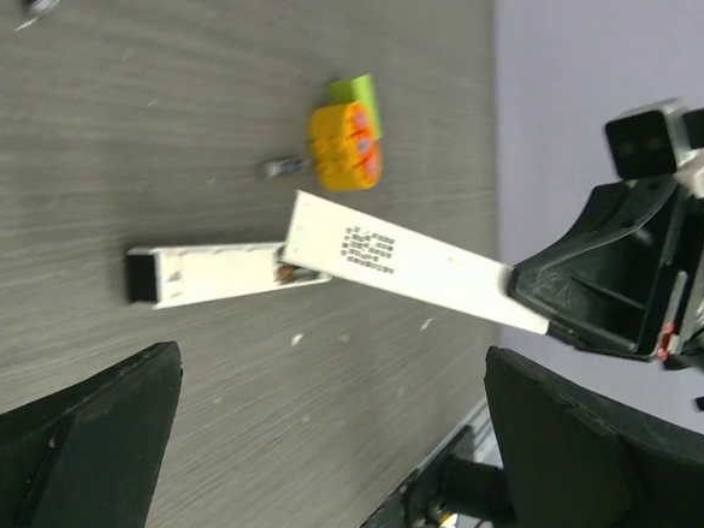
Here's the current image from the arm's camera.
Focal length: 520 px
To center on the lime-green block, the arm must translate right.
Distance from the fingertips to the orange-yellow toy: 25cm.
